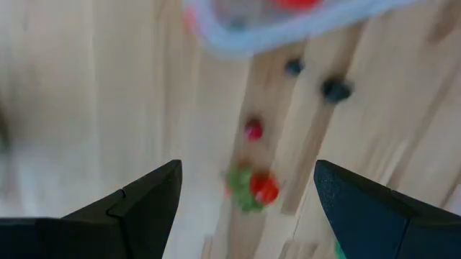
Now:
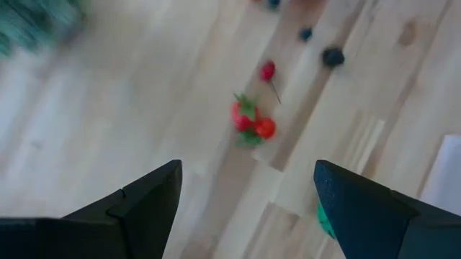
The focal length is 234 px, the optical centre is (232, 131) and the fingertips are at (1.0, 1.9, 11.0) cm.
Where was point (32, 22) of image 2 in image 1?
out of view
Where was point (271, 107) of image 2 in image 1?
[267, 165]
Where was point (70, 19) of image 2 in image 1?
out of view
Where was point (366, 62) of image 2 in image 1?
[381, 81]
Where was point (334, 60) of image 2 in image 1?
[338, 98]
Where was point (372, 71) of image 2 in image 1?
[390, 89]
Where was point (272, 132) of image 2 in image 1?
[275, 192]
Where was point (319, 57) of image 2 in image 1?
[317, 89]
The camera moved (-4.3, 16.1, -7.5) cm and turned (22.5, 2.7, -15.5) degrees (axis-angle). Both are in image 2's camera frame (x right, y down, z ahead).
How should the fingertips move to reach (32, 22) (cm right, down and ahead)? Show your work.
Same point in image 1: out of view, so can't triangulate
Depth by eye ≈ 21.3 cm
Right of the camera ≈ -18.4 cm
Down from the camera ≈ -10.1 cm
Offset = (right, down, depth) - fingertips = (-18.4, -10.1, 21.3) - (1.0, 1.9, 11.0) = (-19.4, -12.0, 10.3) cm
Between the fingers? no
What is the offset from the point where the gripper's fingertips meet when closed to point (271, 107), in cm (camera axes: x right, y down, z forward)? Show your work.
Same point in image 1: (267, 165)
Lens distortion: small
Without the rotation = (267, 165) rotated by (-22.5, -2.7, 15.5) degrees = (235, 277)
Parallax in y = 277 - 107 = 170 px
Pixels from centre = 277 - 131 = 146 px
Depth = (focal length * move down - pixels from centre * move ahead) / parallax = (234 * 16.1 - 146 * (-7.5)) / 170 = (3767.4 - (-1095)) / 170 = 4862.4 / 170 = 28.6 cm
Right of the camera = (x - centre x) * depth / focal length = (271 - 232) * 28.6 / 234 = 4.8 cm
Down from the camera = (y - centre y) * depth / focal length = (107 - 131) * 28.6 / 234 = -2.9 cm
Offset = (right, down, depth) - fingertips = (4.8, -2.9, 28.6) - (1.0, 1.9, 11.0) = (3.8, -4.8, 17.6) cm
Between the fingers? no
